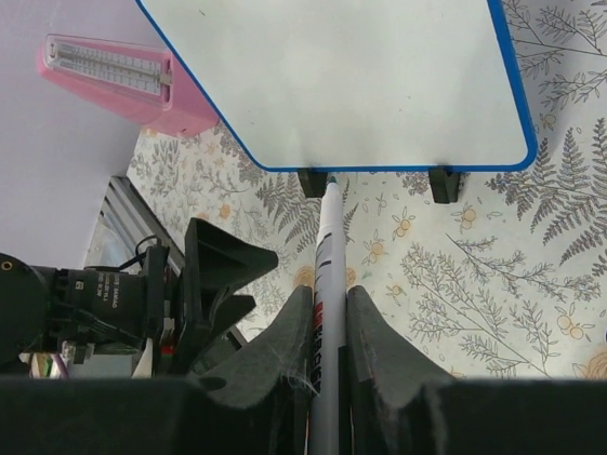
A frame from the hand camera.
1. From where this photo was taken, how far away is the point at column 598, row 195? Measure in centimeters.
30.0 cm
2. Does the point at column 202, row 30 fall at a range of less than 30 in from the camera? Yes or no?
Yes
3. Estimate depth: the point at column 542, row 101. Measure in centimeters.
33.2 cm
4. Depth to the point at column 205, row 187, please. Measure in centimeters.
64.4 cm
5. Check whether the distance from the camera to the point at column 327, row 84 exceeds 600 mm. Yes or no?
No
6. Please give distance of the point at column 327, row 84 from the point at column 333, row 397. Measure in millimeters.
295 mm
